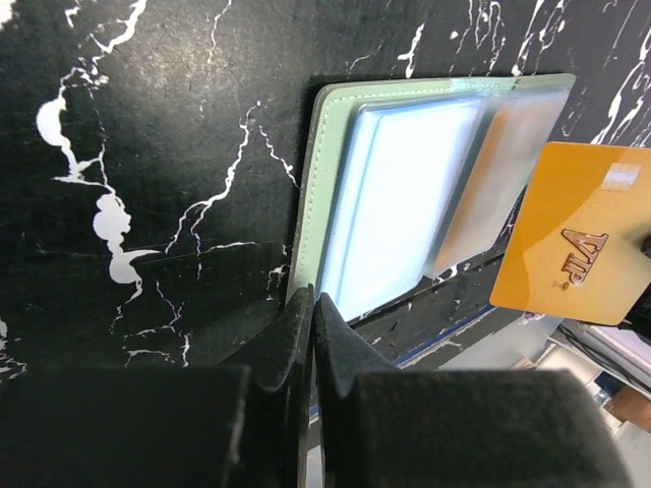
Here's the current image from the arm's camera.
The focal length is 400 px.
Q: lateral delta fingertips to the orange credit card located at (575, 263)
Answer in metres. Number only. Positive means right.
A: 0.105
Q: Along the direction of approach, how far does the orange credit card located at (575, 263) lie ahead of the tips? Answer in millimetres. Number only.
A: 16
